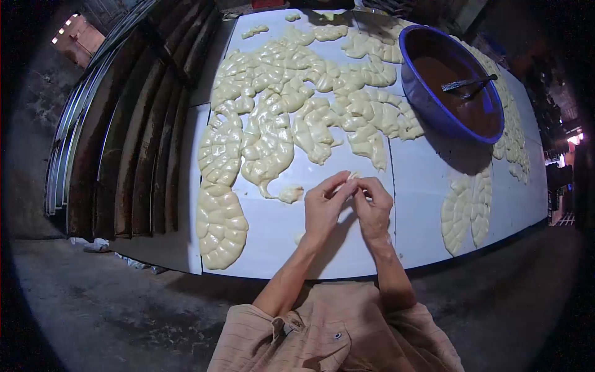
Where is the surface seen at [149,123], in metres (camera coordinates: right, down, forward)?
(-0.353, -0.153, 0.333)

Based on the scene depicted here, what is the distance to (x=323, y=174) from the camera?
0.453 metres

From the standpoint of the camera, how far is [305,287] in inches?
17.54

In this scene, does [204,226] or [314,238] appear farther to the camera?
[204,226]

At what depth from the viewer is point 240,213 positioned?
43.6 cm

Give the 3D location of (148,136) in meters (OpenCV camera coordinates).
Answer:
(-0.354, -0.119, 0.337)

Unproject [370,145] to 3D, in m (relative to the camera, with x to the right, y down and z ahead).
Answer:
(0.182, -0.105, 0.442)

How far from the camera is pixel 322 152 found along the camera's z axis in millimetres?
447

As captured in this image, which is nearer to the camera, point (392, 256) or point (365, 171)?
point (392, 256)

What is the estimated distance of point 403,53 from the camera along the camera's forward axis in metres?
0.328

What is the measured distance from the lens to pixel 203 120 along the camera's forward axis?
48.0 cm

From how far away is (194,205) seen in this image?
44.3cm

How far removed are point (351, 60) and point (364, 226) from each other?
49.0 cm

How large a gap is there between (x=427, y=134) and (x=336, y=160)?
0.291 m

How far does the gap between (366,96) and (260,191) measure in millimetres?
384

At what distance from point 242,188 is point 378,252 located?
33.8 centimetres

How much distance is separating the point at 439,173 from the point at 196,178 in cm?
67.7

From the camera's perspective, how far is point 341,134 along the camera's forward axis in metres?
0.461

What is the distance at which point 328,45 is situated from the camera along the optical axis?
495 mm

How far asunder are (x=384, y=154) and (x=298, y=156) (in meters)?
0.220

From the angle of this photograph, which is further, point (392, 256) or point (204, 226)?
point (204, 226)
